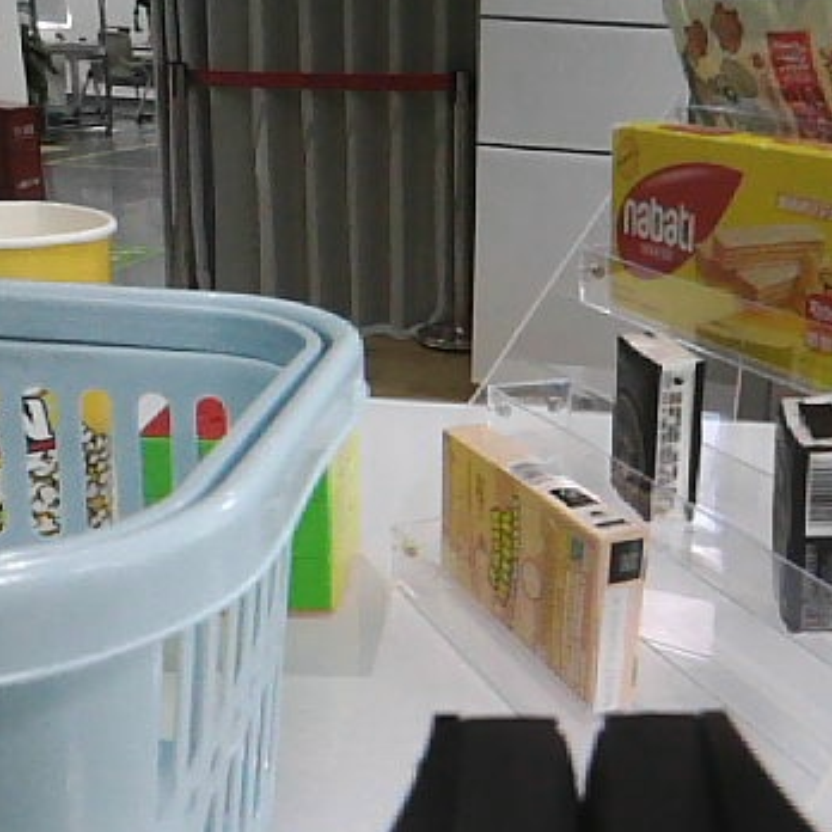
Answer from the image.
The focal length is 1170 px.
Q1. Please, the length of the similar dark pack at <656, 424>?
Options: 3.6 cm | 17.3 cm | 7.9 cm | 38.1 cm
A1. 7.9 cm

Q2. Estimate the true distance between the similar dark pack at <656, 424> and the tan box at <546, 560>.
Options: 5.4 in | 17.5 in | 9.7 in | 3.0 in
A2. 3.0 in

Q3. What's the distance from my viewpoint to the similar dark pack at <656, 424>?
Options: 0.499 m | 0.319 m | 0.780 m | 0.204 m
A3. 0.499 m

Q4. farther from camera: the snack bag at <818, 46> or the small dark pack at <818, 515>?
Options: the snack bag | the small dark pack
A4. the snack bag

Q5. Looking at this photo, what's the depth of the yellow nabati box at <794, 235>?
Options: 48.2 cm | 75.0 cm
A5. 48.2 cm

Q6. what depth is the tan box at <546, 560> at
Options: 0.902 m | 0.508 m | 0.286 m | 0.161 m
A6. 0.508 m

